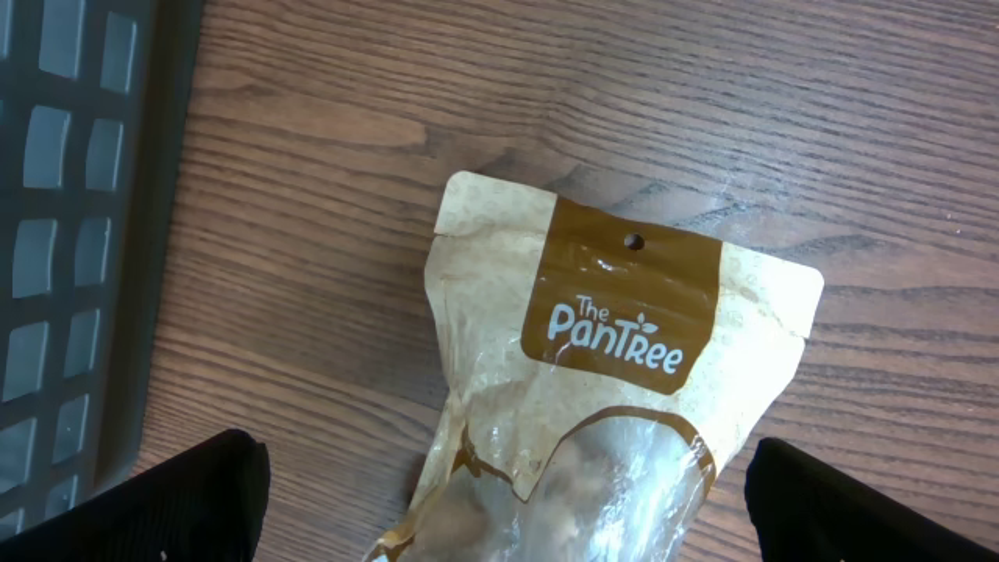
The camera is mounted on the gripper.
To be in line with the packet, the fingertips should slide 1.8 inches to the right.
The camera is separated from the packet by 7.3 inches.
